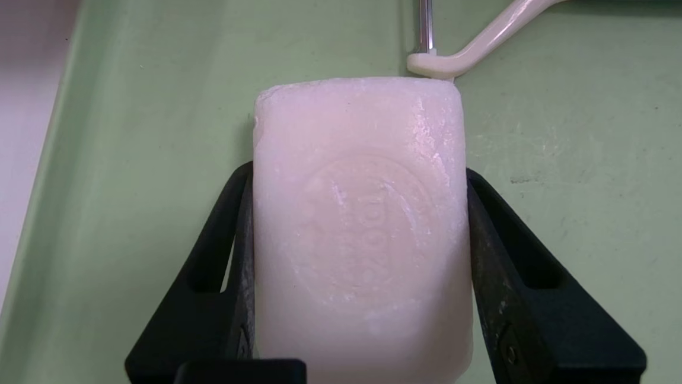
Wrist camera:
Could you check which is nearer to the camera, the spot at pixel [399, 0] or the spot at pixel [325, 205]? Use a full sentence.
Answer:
Of the spot at pixel [399, 0] and the spot at pixel [325, 205], nearest the camera position is the spot at pixel [325, 205].
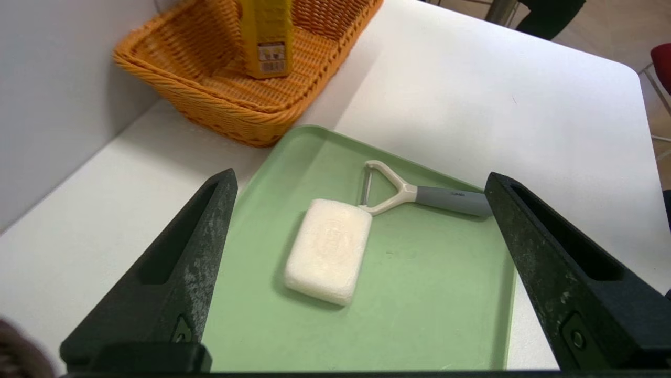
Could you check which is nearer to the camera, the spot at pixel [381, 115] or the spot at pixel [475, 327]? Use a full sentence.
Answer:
Of the spot at pixel [381, 115] and the spot at pixel [475, 327], nearest the camera position is the spot at pixel [475, 327].
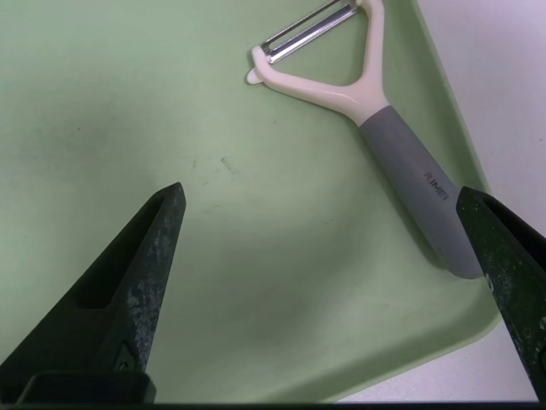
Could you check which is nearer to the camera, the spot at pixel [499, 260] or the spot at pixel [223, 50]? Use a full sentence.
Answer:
Of the spot at pixel [499, 260] and the spot at pixel [223, 50], nearest the camera position is the spot at pixel [499, 260].
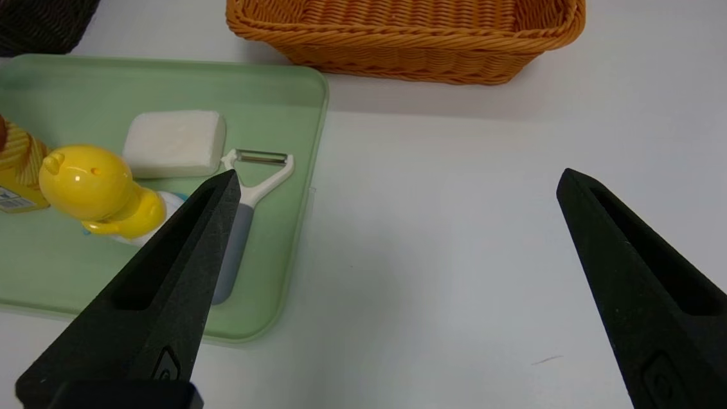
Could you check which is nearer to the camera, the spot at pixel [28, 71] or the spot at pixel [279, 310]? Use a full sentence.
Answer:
Of the spot at pixel [28, 71] and the spot at pixel [279, 310], nearest the camera position is the spot at pixel [279, 310].
